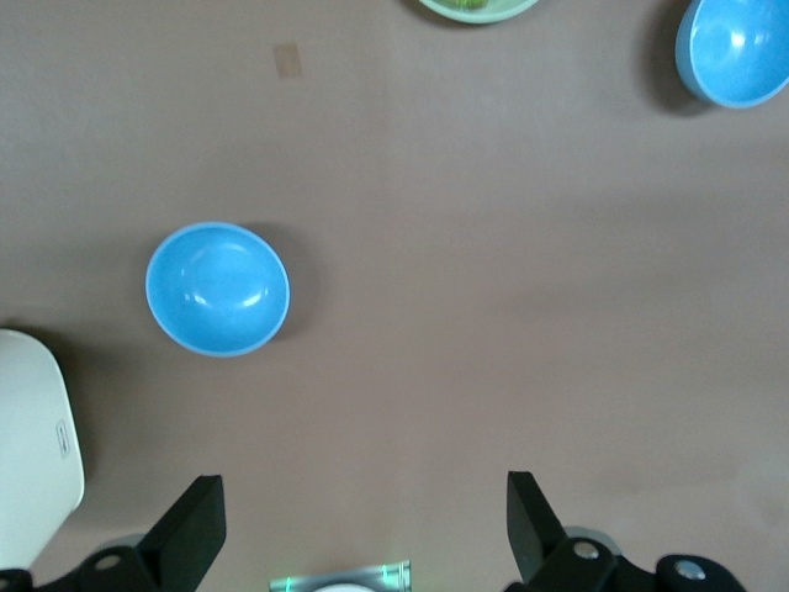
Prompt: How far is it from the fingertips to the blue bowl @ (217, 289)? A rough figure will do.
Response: 0.40 m.

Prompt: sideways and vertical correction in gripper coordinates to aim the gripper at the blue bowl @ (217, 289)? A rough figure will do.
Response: Left: 0.18 m, then up: 0.04 m.

